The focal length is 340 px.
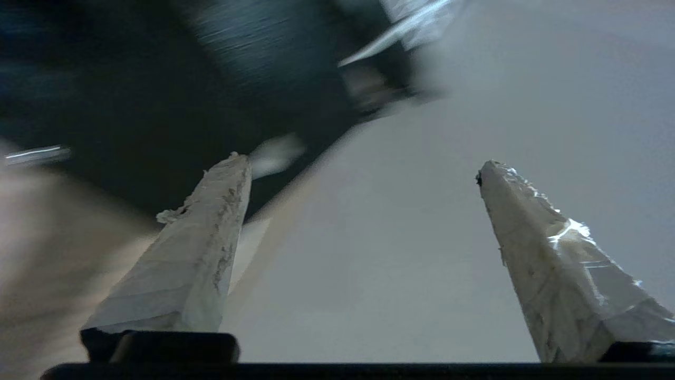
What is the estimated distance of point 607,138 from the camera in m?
0.33

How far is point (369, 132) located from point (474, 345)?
0.29m

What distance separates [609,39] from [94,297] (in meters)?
0.62

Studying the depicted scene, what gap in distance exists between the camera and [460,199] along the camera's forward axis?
1.297ft

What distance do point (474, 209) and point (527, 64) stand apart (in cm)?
17.5

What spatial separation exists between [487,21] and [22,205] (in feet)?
1.72

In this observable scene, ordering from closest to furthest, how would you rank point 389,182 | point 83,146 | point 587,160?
1. point 83,146
2. point 587,160
3. point 389,182

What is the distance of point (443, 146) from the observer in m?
0.42

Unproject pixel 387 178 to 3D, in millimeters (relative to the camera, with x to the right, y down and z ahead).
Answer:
(63, -19, 453)

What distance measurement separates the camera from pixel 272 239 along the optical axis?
0.55m

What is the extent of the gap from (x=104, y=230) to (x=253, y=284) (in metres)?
0.25

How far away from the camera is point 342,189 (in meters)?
0.49

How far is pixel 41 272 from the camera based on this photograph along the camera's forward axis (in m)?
0.33

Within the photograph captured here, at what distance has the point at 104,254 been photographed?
1.202ft

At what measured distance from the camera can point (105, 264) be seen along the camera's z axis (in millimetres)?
374

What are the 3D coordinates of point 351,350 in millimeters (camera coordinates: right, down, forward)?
(15, 202, 435)

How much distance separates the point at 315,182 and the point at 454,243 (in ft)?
0.74

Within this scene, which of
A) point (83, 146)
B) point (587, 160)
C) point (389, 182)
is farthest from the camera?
point (389, 182)

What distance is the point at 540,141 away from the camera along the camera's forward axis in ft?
1.18

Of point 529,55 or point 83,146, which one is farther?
point 529,55

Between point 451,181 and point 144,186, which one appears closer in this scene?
point 144,186

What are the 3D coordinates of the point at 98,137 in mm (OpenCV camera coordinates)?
(-124, -28, 174)

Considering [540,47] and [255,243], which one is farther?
[255,243]
